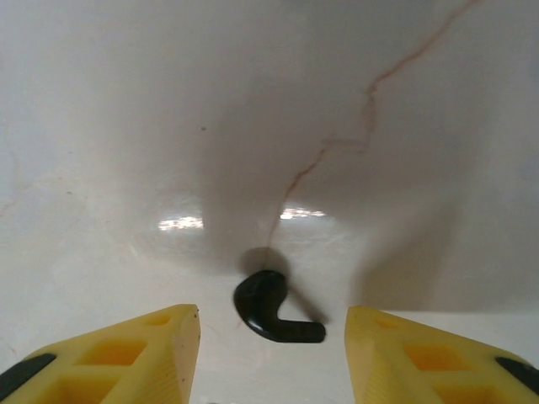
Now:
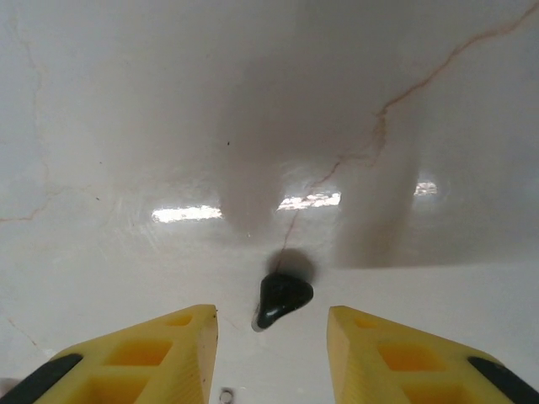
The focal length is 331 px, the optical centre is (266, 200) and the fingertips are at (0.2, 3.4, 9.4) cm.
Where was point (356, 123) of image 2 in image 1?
[342, 102]
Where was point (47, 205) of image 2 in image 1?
[18, 200]
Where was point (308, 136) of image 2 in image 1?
[290, 119]
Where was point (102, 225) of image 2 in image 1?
[74, 222]
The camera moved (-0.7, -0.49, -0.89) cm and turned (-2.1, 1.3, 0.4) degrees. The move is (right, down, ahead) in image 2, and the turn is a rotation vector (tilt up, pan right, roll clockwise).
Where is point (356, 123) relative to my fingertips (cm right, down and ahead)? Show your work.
Same point in image 1: (342, 102)
Lens distortion: small
Without the rotation = (342, 102) rotated by (2.1, -1.3, -0.4) degrees = (334, 89)
Disparity in y = 89 - 123 = -34 px
Pixels from centre = 89 - 200 = -111 px
Depth = (focal length · move down - pixels from centre · move ahead) / disparity = (331 · (-0.49) - (-111) · (-0.89)) / (-34) = (-162.19 - 98.79) / (-34) = -260.98 / (-34) = 7.7 cm
Right of the camera = (x - centre x) · depth / focal length = (356 - 266) · 7.7 / 331 = 2.1 cm
Down from the camera = (y - centre y) · depth / focal length = (123 - 200) · 7.7 / 331 = -1.8 cm
From the fingertips = (right, down, depth) - fingertips = (2.1, -1.8, 7.7) - (0.2, 3.4, 9.4) = (1.9, -5.2, -1.7) cm
Between the fingers? no
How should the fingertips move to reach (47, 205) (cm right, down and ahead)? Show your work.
Same point in image 1: (18, 200)
Lens distortion: small
Without the rotation = (18, 200) rotated by (2.1, -1.3, -0.4) degrees = (6, 190)
Disparity in x = 6 - 47 = -41 px
Pixels from centre = 6 - 266 = -260 px
Depth = (focal length · move right - pixels from centre · move ahead) / disparity = (331 · (-0.7) - (-260) · (-0.89)) / (-41) = (-231.7 - 231.4) / (-41) = -463.1 / (-41) = 11.3 cm
Right of the camera = (x - centre x) · depth / focal length = (47 - 266) · 11.3 / 331 = -7.5 cm
Down from the camera = (y - centre y) · depth / focal length = (205 - 200) · 11.3 / 331 = 0.2 cm
From the fingertips = (right, down, depth) - fingertips = (-7.5, 0.2, 11.3) - (0.2, 3.4, 9.4) = (-7.7, -3.2, 1.9) cm
Between the fingers? no
